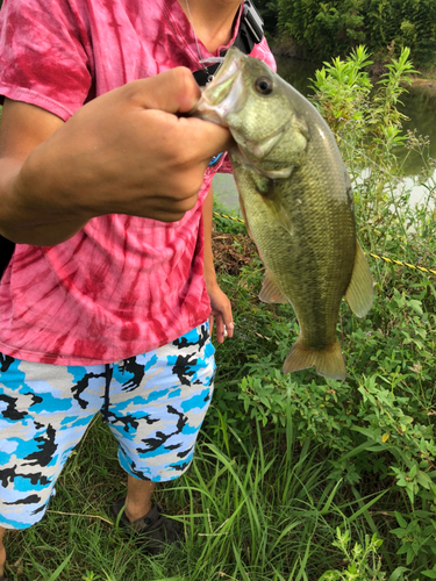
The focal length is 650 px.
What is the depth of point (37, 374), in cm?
136.4
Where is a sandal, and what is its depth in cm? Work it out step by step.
Position in the image: (149, 529)
Endpoints: (112, 513), (179, 540)
Span in pixels = √((179 - 112)² + (540 - 513)²) = 72 px
True span ≈ 21.0 cm
Distance from the camera = focal length × true span / span in pixels = 650 × 21.0 / 72 = 189.6 cm
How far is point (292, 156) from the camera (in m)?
1.157
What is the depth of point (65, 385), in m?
1.399
